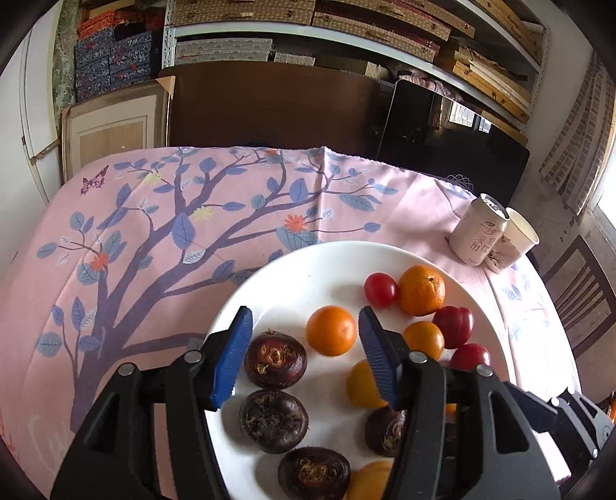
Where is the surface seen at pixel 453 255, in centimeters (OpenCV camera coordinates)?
(20.6, 0.3, 28.3)

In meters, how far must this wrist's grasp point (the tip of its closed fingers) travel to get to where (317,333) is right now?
0.03

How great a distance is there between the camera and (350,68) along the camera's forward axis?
75.3 cm

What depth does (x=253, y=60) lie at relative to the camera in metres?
0.67

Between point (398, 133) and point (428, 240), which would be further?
point (398, 133)

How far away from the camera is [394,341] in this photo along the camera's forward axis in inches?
3.30

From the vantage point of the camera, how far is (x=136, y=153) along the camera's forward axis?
0.32m

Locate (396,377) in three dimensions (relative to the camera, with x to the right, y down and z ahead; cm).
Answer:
(3.1, 4.2, 6.8)

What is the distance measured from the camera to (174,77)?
61.1 cm

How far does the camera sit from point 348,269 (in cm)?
20.7

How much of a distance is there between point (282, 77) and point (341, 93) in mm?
233

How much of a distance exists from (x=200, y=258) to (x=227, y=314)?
9.0 cm

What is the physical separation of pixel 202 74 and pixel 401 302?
0.98 metres

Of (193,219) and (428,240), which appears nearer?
(193,219)

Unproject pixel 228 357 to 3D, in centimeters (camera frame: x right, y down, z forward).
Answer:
(-2.8, 3.9, 7.8)

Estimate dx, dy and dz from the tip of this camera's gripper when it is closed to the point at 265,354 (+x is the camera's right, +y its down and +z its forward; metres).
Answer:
(-0.024, 0.028, 0.006)

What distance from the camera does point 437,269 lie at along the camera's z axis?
20.8 cm

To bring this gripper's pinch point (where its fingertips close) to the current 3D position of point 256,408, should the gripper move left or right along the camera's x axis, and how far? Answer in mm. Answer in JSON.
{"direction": "left", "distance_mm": 27}

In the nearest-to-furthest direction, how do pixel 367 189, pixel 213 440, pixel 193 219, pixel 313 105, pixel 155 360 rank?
pixel 213 440 → pixel 155 360 → pixel 193 219 → pixel 367 189 → pixel 313 105

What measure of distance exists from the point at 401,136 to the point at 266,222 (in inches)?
32.33

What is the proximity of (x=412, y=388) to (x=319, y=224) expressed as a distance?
0.22 m

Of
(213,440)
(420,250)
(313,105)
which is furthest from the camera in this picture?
(313,105)

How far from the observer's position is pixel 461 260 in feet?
0.92

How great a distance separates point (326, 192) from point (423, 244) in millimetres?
148

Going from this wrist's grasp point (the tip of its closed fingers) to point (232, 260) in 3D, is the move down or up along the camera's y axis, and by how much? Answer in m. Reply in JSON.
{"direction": "up", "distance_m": 0.027}

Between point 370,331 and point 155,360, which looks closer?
point 370,331

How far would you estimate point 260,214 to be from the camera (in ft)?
0.87
